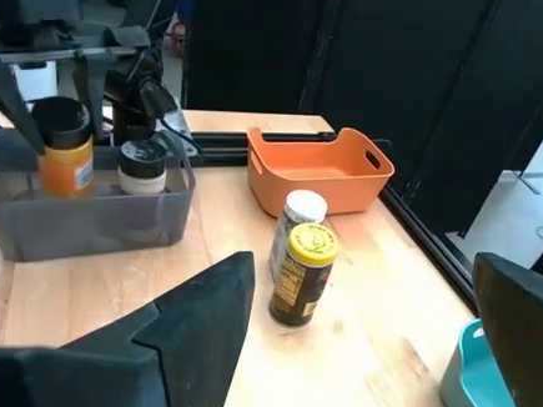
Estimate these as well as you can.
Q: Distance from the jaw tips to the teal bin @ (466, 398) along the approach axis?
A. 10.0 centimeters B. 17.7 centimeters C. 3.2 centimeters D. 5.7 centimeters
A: B
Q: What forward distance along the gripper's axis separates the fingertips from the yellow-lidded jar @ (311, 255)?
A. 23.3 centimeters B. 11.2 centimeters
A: A
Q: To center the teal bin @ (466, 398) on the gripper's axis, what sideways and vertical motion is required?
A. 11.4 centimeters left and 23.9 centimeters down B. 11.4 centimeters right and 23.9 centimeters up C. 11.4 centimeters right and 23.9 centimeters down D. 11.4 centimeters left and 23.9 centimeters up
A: C
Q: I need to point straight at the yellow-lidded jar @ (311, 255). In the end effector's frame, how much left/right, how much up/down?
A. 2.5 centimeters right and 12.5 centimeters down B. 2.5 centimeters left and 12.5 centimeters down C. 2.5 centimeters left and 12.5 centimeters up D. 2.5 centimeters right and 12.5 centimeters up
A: B
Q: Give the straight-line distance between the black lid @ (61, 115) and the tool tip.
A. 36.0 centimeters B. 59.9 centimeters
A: A
